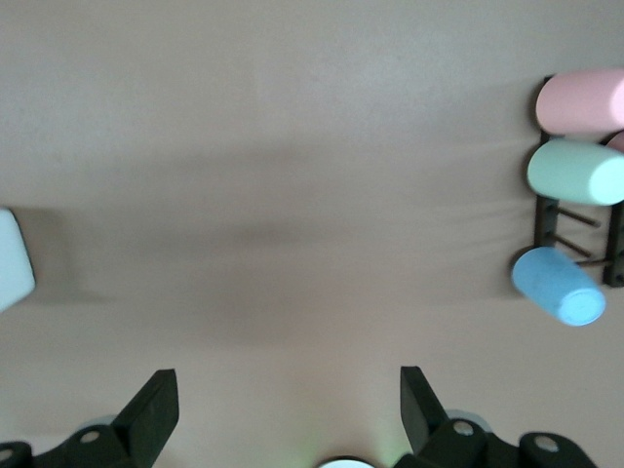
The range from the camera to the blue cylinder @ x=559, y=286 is 46.3 cm.
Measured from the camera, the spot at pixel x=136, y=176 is 55.4 cm away.
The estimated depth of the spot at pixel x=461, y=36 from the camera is 47.7 cm.
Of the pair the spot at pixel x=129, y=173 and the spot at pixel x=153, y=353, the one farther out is the spot at pixel x=153, y=353.
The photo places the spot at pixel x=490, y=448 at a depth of 9.9 cm.
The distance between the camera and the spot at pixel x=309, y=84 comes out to 50.5 cm.
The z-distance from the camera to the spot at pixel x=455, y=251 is 56.9 cm.
